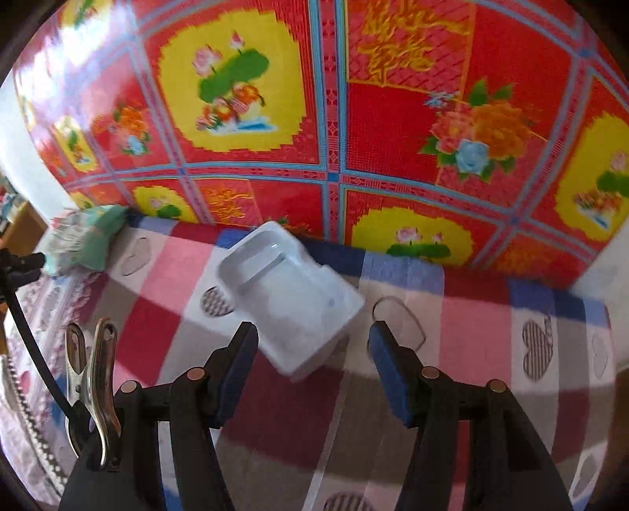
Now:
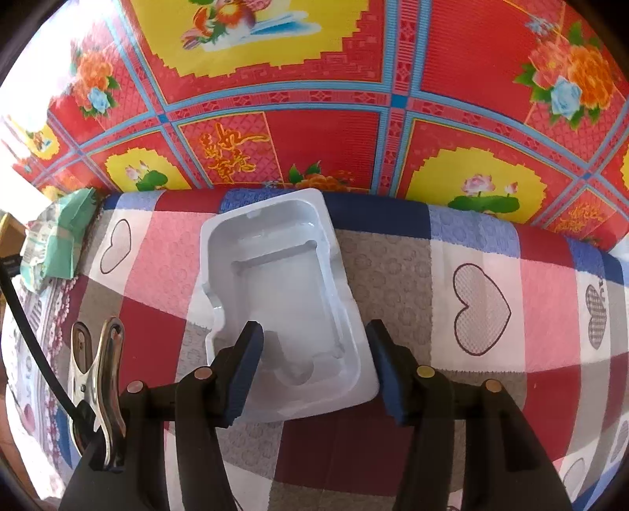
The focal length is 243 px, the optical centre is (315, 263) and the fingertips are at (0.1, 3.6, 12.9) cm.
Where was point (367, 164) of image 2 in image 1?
[319, 220]
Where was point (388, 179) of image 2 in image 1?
[335, 231]
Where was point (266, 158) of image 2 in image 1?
[251, 209]
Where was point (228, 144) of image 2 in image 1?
[225, 197]
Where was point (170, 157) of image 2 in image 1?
[185, 198]
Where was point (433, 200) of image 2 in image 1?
[374, 247]
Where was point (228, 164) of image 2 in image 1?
[225, 210]
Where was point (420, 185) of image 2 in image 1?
[361, 235]
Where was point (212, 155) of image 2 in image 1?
[214, 202]
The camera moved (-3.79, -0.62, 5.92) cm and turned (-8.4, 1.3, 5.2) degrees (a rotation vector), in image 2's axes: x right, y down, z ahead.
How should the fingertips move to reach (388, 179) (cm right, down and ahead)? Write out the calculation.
Same point in image 1: (335, 231)
Lens distortion: too large to triangulate
Estimated depth ≈ 14.3 cm
Right of the camera ≈ 4.6 cm
Down from the camera ≈ -5.4 cm
Offset = (right, down, depth) − fingertips = (4.6, -5.4, 14.3) − (0.1, 3.6, 12.9) = (4.5, -9.0, 1.4) cm
Between the fingers? no
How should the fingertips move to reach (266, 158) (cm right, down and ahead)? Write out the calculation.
Same point in image 1: (251, 209)
Lens distortion: small
Without the rotation = (251, 209) rotated by (8.4, -1.3, -5.2) degrees = (236, 176)
Shift in x = 236 − 266 = -30 px
Pixels from centre = 236 − 315 = -79 px
Depth = (focal length × move right − pixels from centre × move ahead) / shift = (243 × (-3.79) − (-79) × 5.92) / (-30) = (-920.97 − (-467.68)) / (-30) = -453.29 / (-30) = 15.1 cm
Right of the camera ≈ -3.3 cm
Down from the camera ≈ -7.2 cm
Offset = (right, down, depth) − fingertips = (-3.3, -7.2, 15.1) − (0.1, 3.6, 12.9) = (-3.4, -10.8, 2.2) cm
Between the fingers? no
